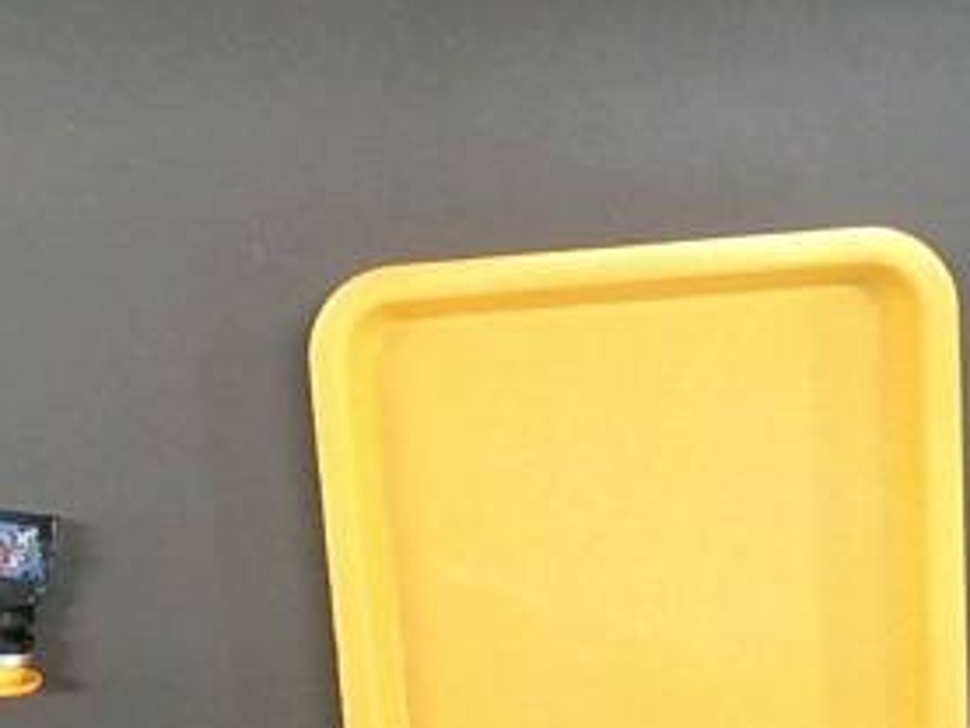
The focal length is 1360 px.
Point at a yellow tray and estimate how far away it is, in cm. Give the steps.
Position in the image: (642, 488)
Opposite edges: (339, 648), (961, 602)
Size in pixels = √((961 - 339)² + (648 - 602)²) = 624 px
Physical size ≈ 26.1 cm
Distance from the camera = focal length × physical size / size in pixels = 1360 × 26.1 / 624 = 56.9 cm
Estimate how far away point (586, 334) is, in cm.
57.8
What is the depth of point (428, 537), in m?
0.594
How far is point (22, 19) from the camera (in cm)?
57.3
